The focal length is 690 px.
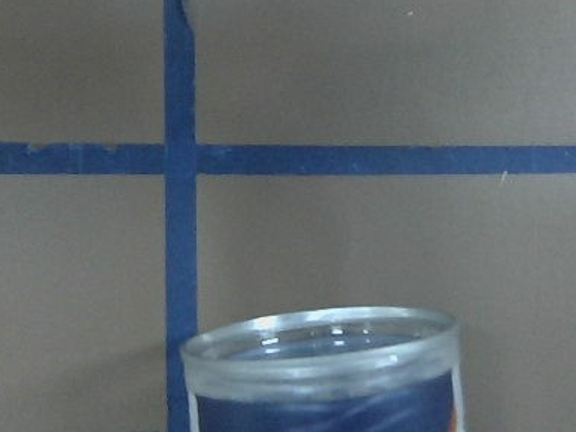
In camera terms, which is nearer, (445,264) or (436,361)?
(436,361)

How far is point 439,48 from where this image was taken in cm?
23.5

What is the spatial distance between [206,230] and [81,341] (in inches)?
2.05

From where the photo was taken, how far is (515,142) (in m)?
0.238

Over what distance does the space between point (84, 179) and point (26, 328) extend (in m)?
0.049

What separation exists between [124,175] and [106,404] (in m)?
0.072

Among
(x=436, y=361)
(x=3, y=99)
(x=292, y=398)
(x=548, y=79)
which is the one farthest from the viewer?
(x=548, y=79)

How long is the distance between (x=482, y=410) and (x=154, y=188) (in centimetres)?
13.4

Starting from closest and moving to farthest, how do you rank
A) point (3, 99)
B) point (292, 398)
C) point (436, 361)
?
point (292, 398), point (436, 361), point (3, 99)

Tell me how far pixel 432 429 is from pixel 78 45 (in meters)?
0.156

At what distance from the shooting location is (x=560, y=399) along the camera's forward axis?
0.240 metres

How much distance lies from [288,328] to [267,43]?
0.094m

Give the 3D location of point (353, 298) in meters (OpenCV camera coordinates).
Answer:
(0.022, 0.028, 0.231)

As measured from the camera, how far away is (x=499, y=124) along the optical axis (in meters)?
0.238

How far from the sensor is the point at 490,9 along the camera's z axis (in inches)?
9.35

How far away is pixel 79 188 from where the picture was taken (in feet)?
0.725

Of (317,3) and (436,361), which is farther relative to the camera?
(317,3)

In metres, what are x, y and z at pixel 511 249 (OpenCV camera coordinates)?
(0.078, 0.012, 0.238)

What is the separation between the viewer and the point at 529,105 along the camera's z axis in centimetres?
23.9

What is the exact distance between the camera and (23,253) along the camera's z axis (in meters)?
0.219

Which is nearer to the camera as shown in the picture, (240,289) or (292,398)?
(292,398)

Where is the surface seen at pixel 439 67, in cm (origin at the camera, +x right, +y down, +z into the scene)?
(5.2, -5.1, 23.5)

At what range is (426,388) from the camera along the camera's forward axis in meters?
0.174
